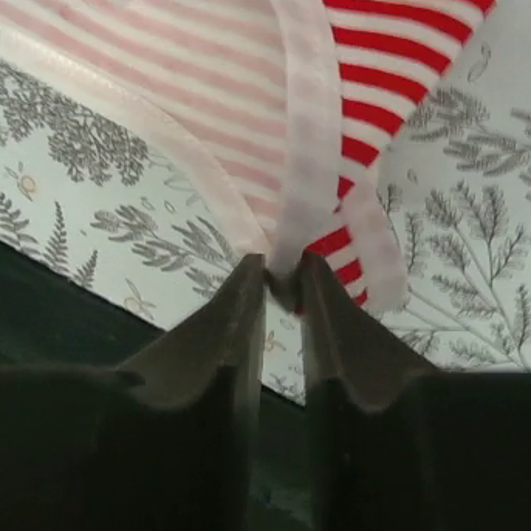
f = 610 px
Q1. Distance of the striped cloth at <273, 22> from the lens? Tell me briefly.
A1. Looks like 19.0 cm.

Q2. For alignment with the striped cloth at <273, 22>, what lateral step should the arm take? Tell me briefly.
A2. Close to 0.4 cm to the left.

